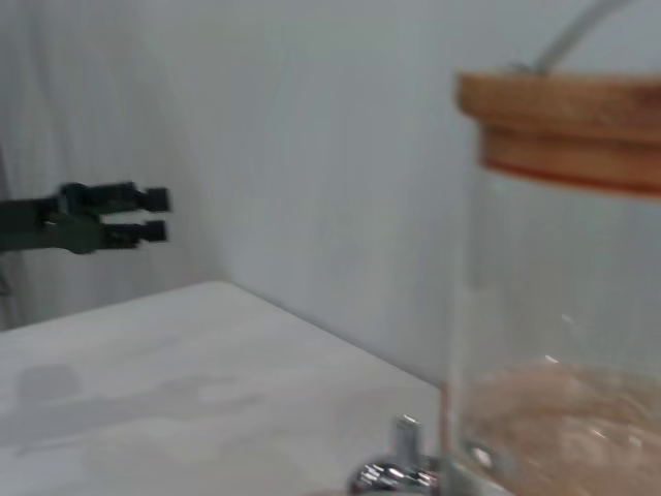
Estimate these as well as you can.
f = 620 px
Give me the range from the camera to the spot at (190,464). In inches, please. ~20.5 inches
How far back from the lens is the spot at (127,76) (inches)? ~40.0 inches
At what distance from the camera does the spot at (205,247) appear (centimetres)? ~95.3 centimetres
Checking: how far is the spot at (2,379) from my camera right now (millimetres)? ~648 millimetres
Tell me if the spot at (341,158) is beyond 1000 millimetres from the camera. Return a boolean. false
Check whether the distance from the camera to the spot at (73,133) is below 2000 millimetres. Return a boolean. true
